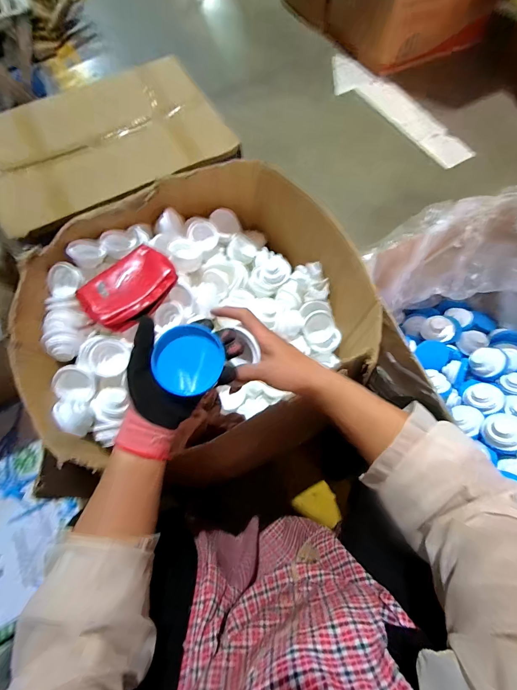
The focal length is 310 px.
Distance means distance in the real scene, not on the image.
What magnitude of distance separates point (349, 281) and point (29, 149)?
0.82 metres

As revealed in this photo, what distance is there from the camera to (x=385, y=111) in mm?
1329

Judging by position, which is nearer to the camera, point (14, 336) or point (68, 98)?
point (14, 336)

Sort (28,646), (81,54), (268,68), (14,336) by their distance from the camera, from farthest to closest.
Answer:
(81,54) → (268,68) → (14,336) → (28,646)

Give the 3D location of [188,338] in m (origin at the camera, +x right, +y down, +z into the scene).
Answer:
(-0.080, -0.007, 0.359)

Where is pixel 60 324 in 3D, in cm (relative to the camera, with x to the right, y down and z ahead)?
(-38.2, -3.9, 60.4)

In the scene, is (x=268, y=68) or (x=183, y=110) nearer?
(x=183, y=110)

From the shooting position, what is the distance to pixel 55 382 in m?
0.57

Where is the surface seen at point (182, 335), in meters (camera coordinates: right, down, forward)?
(-0.088, -0.011, 0.361)

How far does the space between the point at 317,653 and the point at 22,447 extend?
0.88m

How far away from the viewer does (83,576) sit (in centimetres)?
30.1

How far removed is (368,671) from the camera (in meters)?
0.21

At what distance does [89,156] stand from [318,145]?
1.01 metres

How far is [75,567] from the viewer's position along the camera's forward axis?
0.31 m

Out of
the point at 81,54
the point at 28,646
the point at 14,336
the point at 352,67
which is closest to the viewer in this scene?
the point at 28,646

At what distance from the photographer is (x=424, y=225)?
656mm

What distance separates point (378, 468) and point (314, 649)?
0.565ft

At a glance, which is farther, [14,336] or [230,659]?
[14,336]

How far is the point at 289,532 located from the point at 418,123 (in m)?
1.59

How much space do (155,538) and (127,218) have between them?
62.9cm

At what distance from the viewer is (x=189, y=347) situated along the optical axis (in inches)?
14.12

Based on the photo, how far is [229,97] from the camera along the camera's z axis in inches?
52.65

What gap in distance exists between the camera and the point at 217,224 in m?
0.78
